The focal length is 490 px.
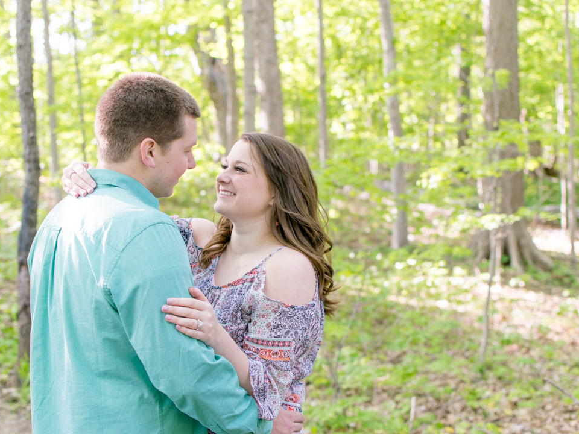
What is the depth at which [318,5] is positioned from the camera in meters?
11.6

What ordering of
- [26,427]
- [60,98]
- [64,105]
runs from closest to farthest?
[26,427] → [64,105] → [60,98]

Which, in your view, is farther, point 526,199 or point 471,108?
point 526,199

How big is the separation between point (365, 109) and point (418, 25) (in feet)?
9.06

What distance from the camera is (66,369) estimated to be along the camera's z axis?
136 centimetres

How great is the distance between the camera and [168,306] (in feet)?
4.17

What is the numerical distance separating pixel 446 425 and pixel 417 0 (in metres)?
10.8

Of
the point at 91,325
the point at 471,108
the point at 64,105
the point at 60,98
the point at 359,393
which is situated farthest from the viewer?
the point at 60,98

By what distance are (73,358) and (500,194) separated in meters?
6.73

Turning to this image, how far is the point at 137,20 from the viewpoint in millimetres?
8829

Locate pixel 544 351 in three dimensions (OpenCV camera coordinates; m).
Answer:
(3.36, 1.76, 6.58)

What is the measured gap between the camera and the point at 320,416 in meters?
3.99

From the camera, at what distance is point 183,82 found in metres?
12.8

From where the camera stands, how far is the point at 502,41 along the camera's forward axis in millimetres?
9369

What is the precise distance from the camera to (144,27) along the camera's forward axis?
8910mm

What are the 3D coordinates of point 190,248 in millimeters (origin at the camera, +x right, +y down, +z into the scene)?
(-417, 133, 2065)

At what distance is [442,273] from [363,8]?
10398 millimetres

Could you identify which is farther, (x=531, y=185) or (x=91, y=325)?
(x=531, y=185)

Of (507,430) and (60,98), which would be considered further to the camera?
(60,98)

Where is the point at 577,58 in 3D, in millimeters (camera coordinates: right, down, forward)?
(8800, -4841, 15311)

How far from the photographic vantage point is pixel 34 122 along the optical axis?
181 inches

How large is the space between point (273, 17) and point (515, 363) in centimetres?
519

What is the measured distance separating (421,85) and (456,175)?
2.37 m
